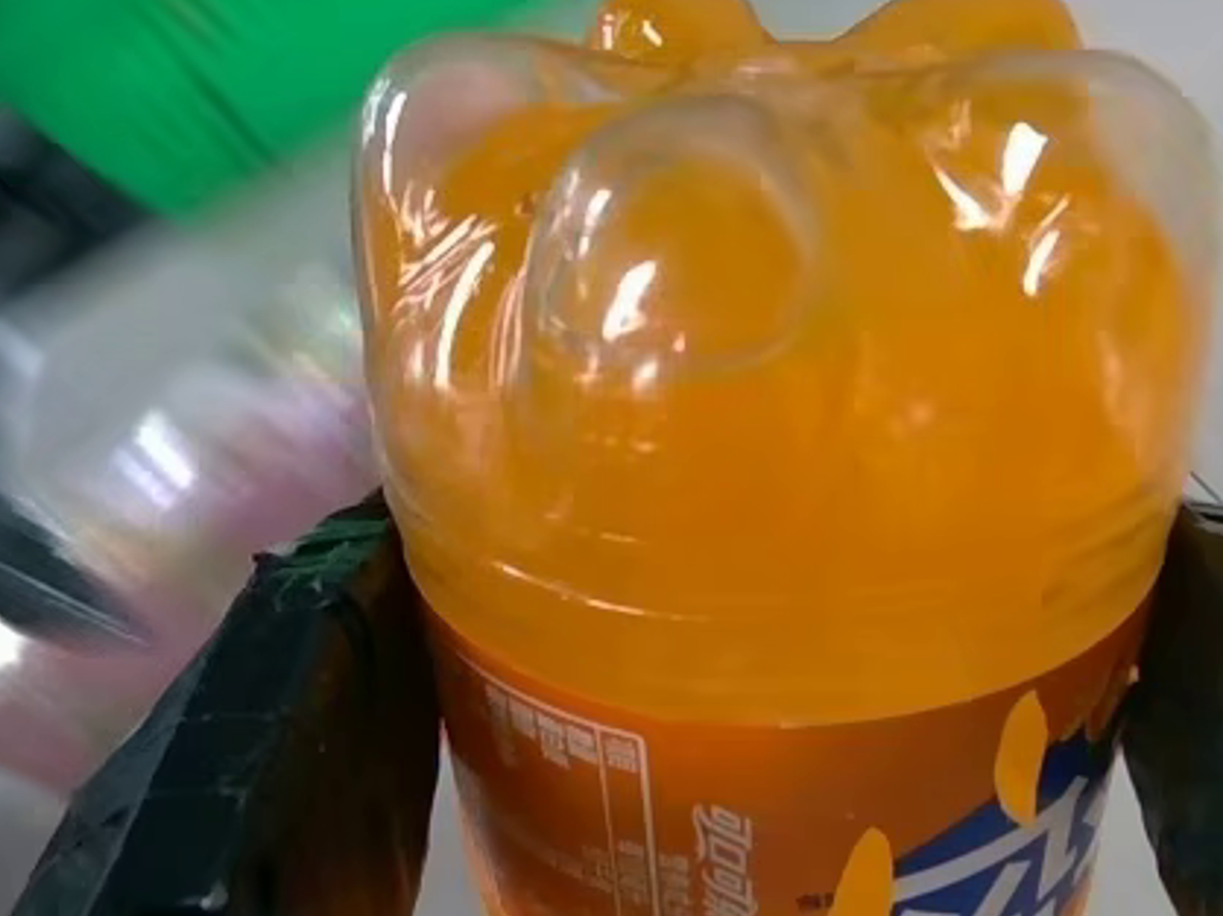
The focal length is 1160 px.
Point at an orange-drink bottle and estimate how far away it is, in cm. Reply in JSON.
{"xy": [788, 352], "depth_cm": 6.3}
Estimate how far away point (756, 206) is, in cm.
6.5
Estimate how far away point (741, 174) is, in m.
0.07
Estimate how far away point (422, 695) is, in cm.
8.4
